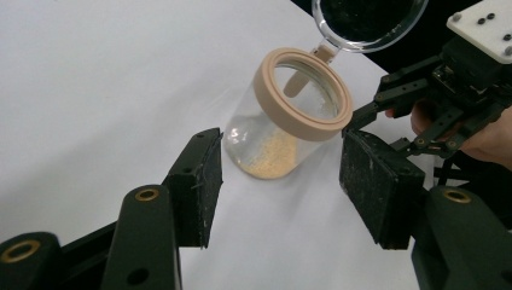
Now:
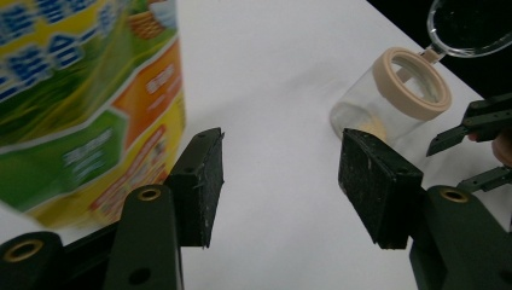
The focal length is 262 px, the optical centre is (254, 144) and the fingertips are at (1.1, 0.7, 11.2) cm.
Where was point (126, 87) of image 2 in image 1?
out of view
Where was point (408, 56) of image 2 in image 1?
[298, 57]
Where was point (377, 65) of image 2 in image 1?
[257, 79]
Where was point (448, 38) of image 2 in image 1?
[341, 29]
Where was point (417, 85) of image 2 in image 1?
[316, 89]
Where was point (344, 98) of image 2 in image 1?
[239, 112]
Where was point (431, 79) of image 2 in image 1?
[329, 82]
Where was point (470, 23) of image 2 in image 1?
[361, 11]
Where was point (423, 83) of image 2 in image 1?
[322, 87]
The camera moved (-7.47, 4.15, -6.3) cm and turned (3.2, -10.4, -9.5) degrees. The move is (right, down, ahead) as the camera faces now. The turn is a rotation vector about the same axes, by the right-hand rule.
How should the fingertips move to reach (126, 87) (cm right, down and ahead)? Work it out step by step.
In image 1: out of view, so can't triangulate
Estimated depth ≈ 12.4 cm
Right of the camera = (x − centre x) × depth / focal length = (126 − 254) × 12.4 / 262 = -6.1 cm
Down from the camera = (y − centre y) × depth / focal length = (87 − 144) × 12.4 / 262 = -2.7 cm
From the fingertips = (right, down, depth) − fingertips = (-6.1, -2.7, 12.4) − (1.1, 0.7, 11.2) = (-7.2, -3.4, 1.2) cm
Would closing now pinch that exact spot? no
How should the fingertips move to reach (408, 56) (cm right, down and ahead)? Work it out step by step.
In image 1: (298, 57)
Lens distortion: small
Without the rotation = (298, 57) rotated by (-3.2, 10.4, 9.5) degrees = (361, 82)
Shift in x = 361 − 408 = -47 px
Pixels from centre = 361 − 254 = 107 px
Depth = (focal length × move right − pixels from centre × move ahead) / shift = (262 × (-7.47) − 107 × (-6.3)) / (-47) = (-1957.14 − (-674.1)) / (-47) = -1283.04 / (-47) = 27.3 cm
Right of the camera ≈ 16.2 cm
Down from the camera ≈ -9.3 cm
From the fingertips = (right, down, depth) − fingertips = (16.2, -9.3, 27.3) − (1.1, 0.7, 11.2) = (15.1, -10.0, 16.1) cm
Would closing now pinch that exact spot? no
